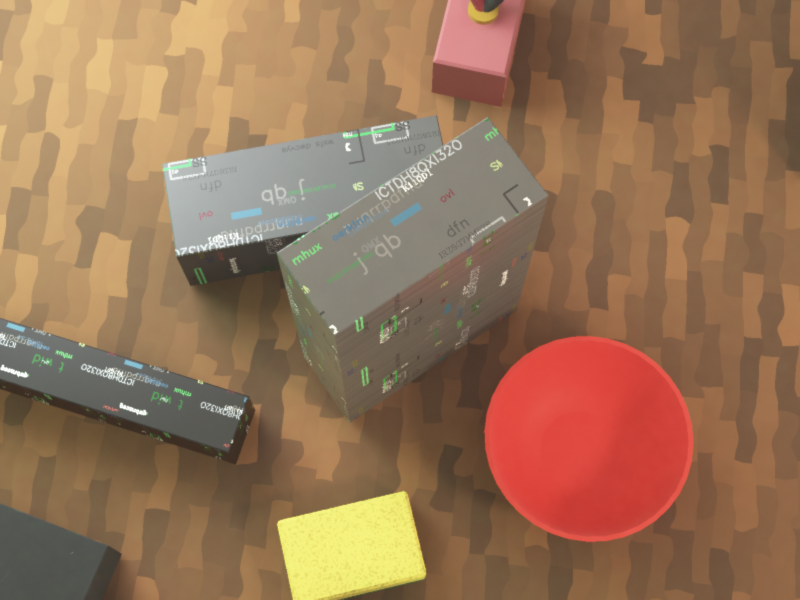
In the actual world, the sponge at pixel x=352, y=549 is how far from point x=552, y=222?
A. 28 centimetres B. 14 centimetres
A
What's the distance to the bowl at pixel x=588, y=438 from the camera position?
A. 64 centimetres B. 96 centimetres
B
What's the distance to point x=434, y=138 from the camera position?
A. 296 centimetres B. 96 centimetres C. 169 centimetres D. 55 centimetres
B
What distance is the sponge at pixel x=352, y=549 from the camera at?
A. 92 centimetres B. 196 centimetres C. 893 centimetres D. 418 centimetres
A
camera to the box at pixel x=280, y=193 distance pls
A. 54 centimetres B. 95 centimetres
B
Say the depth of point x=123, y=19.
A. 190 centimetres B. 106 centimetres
B
